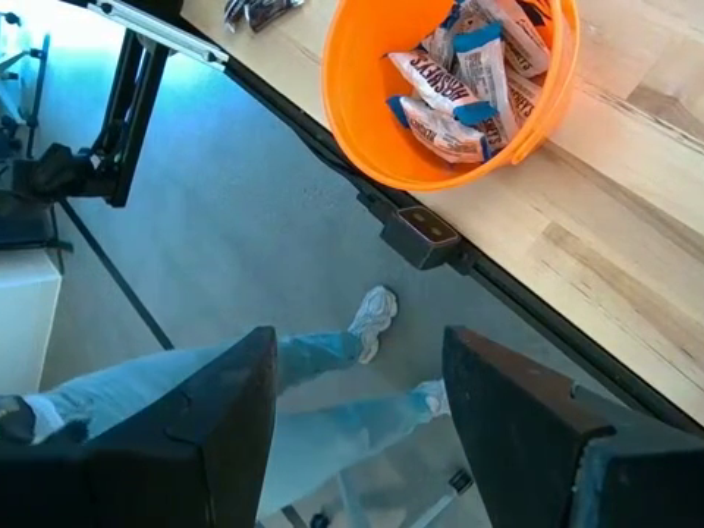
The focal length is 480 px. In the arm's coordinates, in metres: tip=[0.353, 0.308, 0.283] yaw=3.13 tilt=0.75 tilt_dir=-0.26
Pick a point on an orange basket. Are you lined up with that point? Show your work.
Orange basket: pixel (379, 27)
Going straight down, the gripper lands at: (625, 234)
Gap right in the image ≈ -0.144 m
Gap up in the image ≈ 0.137 m
Image right, in the arm's axes = (cos(yaw), sin(yaw)) = (cos(3.13), sin(3.13)) = (-1.000, 0.012)
Image up, in the arm's axes = (-sin(yaw), cos(yaw)) = (-0.012, -1.000)
Move = gap right × image right + gap up × image up = -0.144 × (-1.000, 0.012) + 0.137 × (-0.012, -1.000) = (0.142, -0.139) m
New position = tip + move = (0.353, 0.308) + (0.142, -0.139) = (0.495, 0.169) m
Length of the move = √(0.142² + (-0.139)²) = 0.199 m
Lined up (within 0.02 m)? 0.199 ≥ 0.02, so no
